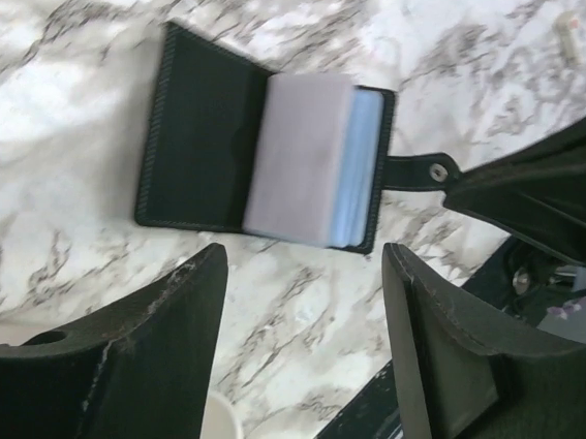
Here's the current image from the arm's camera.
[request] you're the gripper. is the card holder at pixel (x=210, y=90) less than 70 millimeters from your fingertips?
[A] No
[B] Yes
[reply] A
